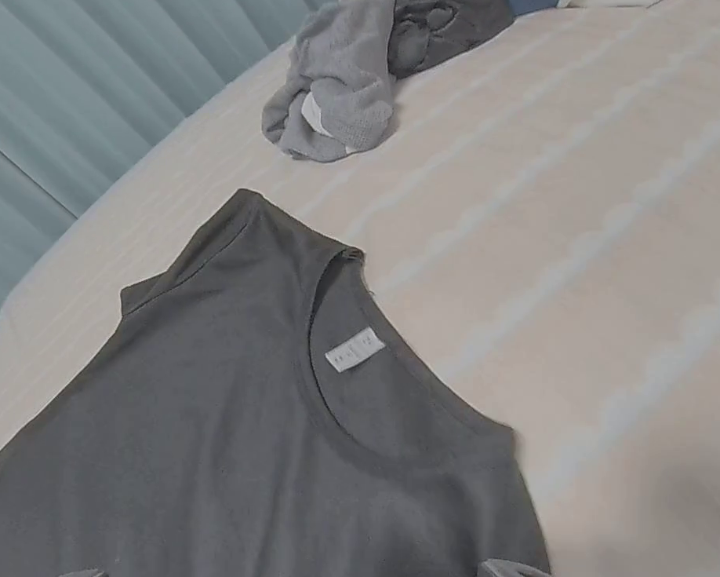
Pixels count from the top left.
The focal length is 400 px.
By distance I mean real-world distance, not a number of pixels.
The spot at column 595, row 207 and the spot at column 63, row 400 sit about 0.529m from each other.
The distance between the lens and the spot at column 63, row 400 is 0.377m.
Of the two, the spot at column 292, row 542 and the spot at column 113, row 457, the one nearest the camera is the spot at column 292, row 542.
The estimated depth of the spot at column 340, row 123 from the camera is 0.398m.
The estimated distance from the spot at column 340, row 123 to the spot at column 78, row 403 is 0.398m.
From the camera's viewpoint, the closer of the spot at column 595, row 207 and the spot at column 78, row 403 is the spot at column 595, row 207.
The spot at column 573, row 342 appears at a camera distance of 0.191m.
